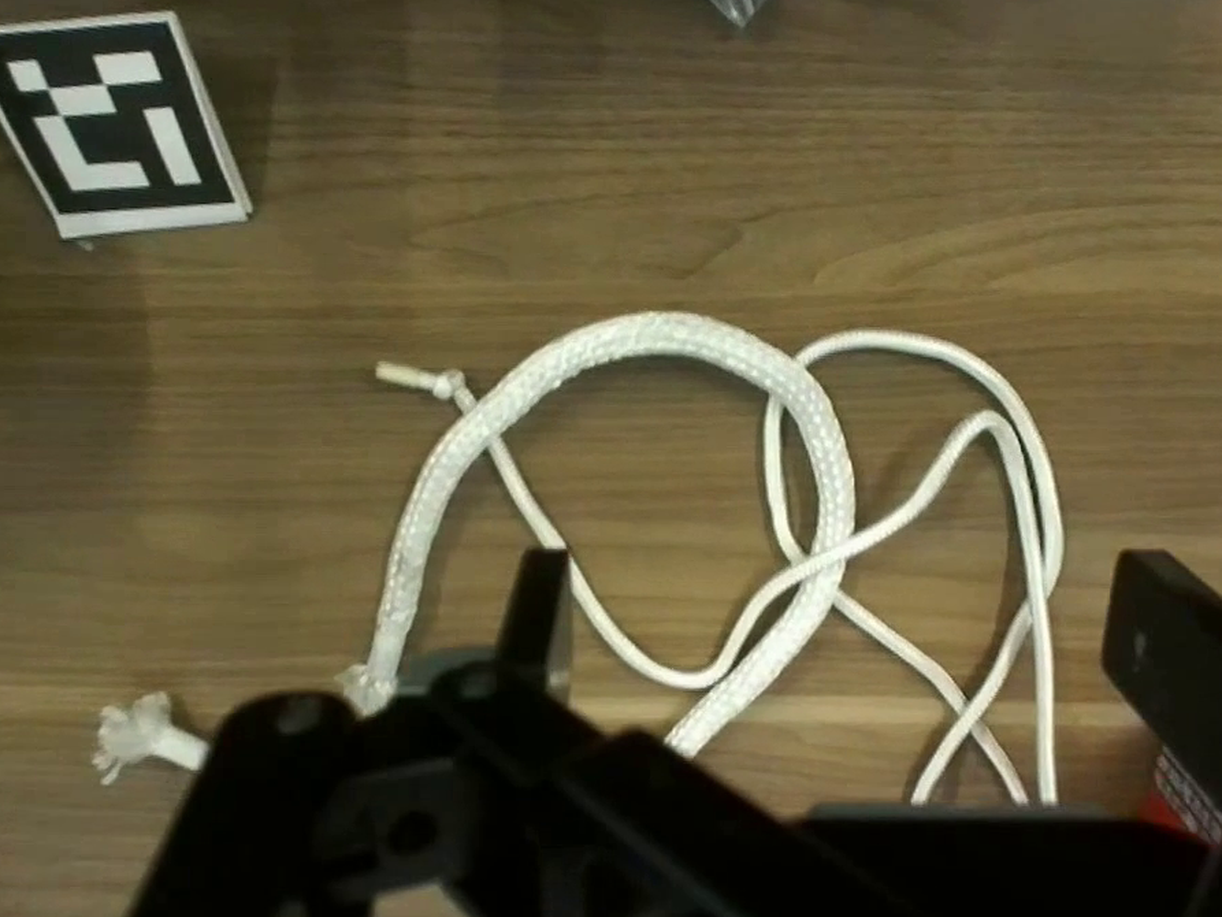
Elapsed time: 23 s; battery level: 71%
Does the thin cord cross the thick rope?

Yes, it does.

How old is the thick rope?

I can't tell the rope's age from the photo.

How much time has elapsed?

The elapsed time is 23 seconds.

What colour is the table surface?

The table surface is brown.

What's the actual width across the printed marker located at (103, 126)? Answer in a sentence.

The width of the printed marker located at (103, 126) is 6.5 centimetres.

